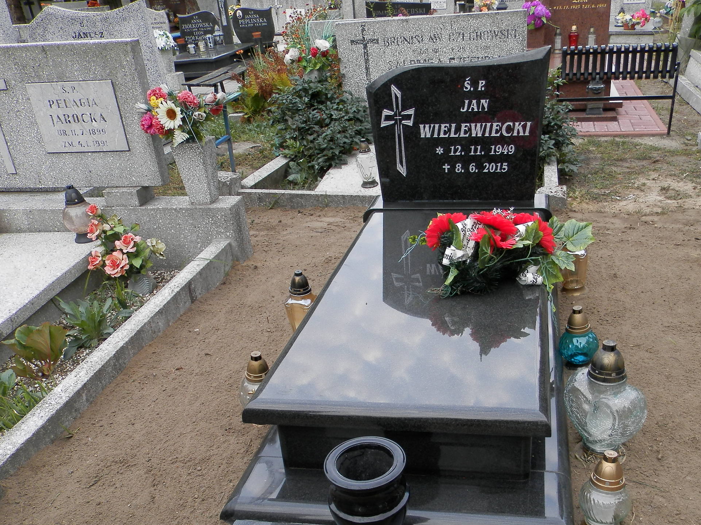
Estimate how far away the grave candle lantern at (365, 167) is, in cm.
485.4
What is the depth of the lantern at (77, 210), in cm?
324.4
